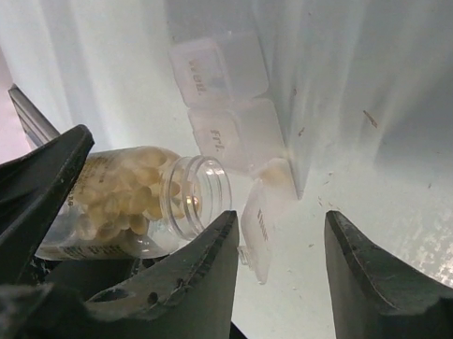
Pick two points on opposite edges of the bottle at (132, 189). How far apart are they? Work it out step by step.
Actual span: about 4.8 cm
Opposite edges: (131, 149), (134, 257)
Span in pixels = sqrt((134 - 131)^2 + (257 - 149)^2) = 108 px
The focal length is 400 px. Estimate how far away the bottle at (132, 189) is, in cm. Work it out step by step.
Distance = focal length * actual span / span in pixels = 400 * 4.8 / 108 = 17.8 cm
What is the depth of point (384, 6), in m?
0.120
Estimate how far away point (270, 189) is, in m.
0.188
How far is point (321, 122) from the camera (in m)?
0.160
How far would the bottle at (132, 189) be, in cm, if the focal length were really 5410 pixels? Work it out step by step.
Distance = focal length * actual span / span in pixels = 5410 * 4.8 / 108 = 240.4 cm
